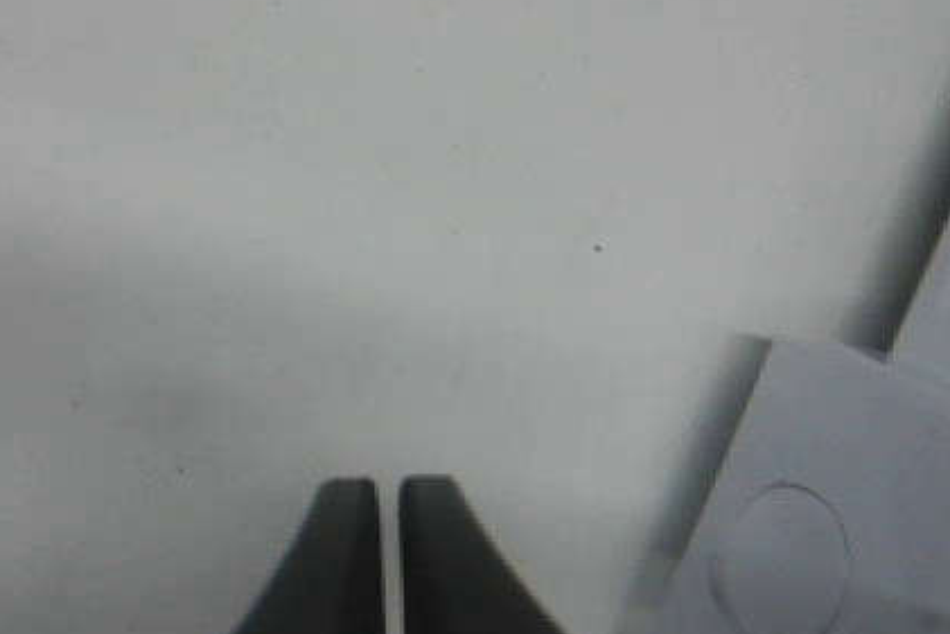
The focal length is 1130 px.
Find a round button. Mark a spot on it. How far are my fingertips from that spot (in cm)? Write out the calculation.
Where the fingertips would meet: pixel (377, 559), depth: about 12.0 cm
Round button: pixel (793, 556), depth: about 23.3 cm
Forward = object depth - fingertip depth = 23.3 - 12.0 = 11.3 cm
Right of the fingertips: about 8.5 cm
Down from the fingertips: about 2.8 cm
Distance = sqrt(forward^2 + right^2 + down^2) = sqrt(11.3^2 + 8.5^2 + 2.8^2) = 14.4 cm
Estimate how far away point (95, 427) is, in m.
0.228
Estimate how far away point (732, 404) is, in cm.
28.5
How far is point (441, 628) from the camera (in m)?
0.090
